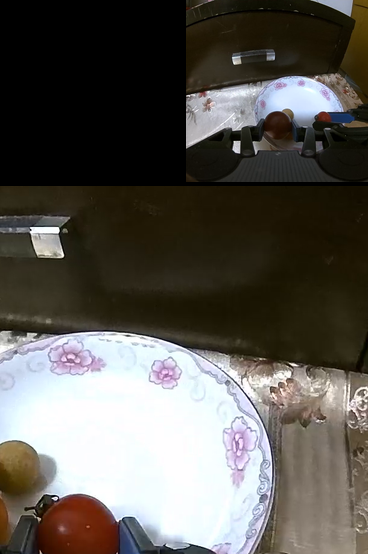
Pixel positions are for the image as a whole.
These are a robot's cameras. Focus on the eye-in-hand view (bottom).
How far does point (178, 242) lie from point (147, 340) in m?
0.058

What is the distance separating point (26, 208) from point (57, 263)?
40 mm

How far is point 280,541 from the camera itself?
0.196m

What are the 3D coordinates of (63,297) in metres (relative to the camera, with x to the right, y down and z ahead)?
(-0.077, -0.048, 0.280)

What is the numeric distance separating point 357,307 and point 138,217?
133 millimetres

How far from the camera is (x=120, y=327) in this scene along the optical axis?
0.287 metres

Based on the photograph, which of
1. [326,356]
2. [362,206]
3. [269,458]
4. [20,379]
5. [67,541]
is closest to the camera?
[67,541]

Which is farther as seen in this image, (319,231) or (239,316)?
(239,316)

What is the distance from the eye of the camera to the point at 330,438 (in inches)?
9.58

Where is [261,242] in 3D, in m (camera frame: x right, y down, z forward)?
(0.044, -0.069, 0.236)

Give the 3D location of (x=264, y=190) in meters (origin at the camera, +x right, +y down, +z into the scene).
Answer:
(0.045, -0.092, 0.217)

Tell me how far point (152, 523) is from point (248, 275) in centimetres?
14.3

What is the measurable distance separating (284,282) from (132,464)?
131 millimetres

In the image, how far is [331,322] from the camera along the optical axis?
257mm

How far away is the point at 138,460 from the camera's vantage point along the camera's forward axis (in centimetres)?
22.2

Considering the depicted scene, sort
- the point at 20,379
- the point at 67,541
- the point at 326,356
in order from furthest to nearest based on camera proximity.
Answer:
the point at 326,356 > the point at 20,379 > the point at 67,541

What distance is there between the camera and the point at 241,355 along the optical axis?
0.282 meters

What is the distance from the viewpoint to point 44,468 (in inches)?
8.53

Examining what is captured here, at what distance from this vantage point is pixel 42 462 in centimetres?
21.9

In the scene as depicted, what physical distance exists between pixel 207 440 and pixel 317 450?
6.5 centimetres

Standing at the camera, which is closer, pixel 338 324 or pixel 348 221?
pixel 348 221

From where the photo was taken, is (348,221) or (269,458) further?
(348,221)

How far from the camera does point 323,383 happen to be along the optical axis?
266mm
